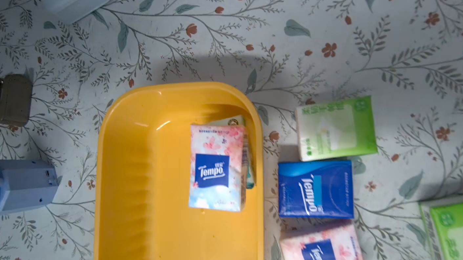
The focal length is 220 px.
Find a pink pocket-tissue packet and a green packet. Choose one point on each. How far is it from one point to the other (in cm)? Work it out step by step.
Pink pocket-tissue packet: pixel (322, 248), depth ≈ 21.3 cm
Green packet: pixel (335, 126), depth ≈ 21.7 cm
Difference across the image ≈ 11.1 cm
Depth difference = 21.7 − 21.3 = 0.4 cm
Total distance = √(difference across the image² + depth difference²) = √(11.1² + 0.4²) = 11.1 cm
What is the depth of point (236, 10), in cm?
26.9
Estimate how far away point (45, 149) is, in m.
0.300
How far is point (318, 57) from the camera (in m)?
0.252
